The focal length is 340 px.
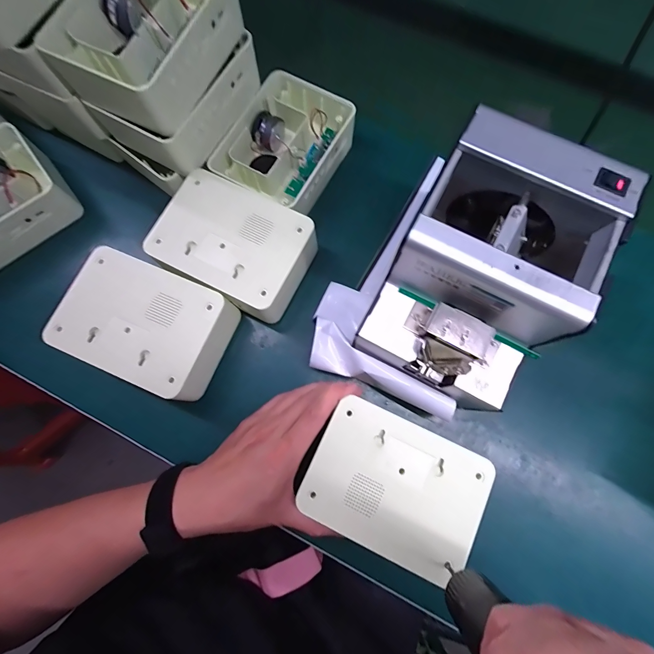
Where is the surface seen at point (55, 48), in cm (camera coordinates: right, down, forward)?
(-22.1, -22.6, 27.2)

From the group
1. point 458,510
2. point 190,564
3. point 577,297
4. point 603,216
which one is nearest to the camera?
point 577,297

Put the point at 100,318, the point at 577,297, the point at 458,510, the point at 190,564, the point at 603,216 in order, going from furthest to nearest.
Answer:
1. the point at 190,564
2. the point at 100,318
3. the point at 458,510
4. the point at 603,216
5. the point at 577,297

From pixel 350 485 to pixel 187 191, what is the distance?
31.1cm

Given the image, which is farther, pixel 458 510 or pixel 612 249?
pixel 458 510

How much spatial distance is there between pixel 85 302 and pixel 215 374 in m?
0.134

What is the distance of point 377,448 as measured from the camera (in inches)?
10.99

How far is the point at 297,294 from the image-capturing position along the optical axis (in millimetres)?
361

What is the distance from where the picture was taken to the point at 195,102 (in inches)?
12.05

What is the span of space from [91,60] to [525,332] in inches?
16.76

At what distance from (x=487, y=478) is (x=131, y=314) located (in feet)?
1.092

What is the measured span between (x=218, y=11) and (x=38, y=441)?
1.083 m

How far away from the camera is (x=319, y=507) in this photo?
0.877 ft

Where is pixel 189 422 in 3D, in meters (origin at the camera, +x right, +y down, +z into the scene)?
(-0.133, 0.092, 0.324)

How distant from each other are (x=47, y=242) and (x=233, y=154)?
0.776ft

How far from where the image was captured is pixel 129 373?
288 millimetres

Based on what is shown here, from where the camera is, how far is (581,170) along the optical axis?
223 millimetres

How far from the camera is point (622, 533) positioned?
0.308 metres

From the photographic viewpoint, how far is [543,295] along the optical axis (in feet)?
0.686

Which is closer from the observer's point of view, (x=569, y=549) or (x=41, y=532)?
(x=41, y=532)

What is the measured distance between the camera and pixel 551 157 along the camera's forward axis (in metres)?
0.225

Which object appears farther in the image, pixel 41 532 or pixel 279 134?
pixel 279 134

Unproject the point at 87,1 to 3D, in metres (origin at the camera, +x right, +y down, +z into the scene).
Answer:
(-0.190, -0.259, 0.267)
